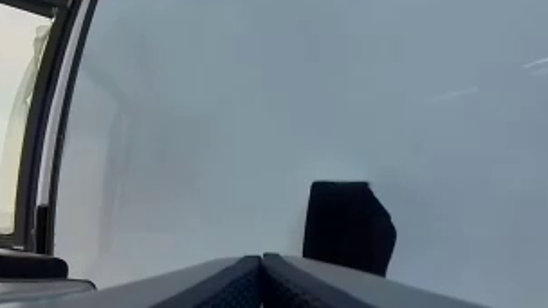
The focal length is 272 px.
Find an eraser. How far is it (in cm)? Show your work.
Location: (350, 227)
Endpoints: (306, 216), (395, 233)
Apparent size = sqrt((395 - 306)^2 + (233 - 216)^2) = 91 px
Real size: about 7.9 cm
Distance = focal length * real size / apparent size = 272 * 7.9 / 91 = 23.6 cm
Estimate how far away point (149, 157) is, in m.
0.324
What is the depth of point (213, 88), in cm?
31.9
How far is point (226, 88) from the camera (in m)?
0.315
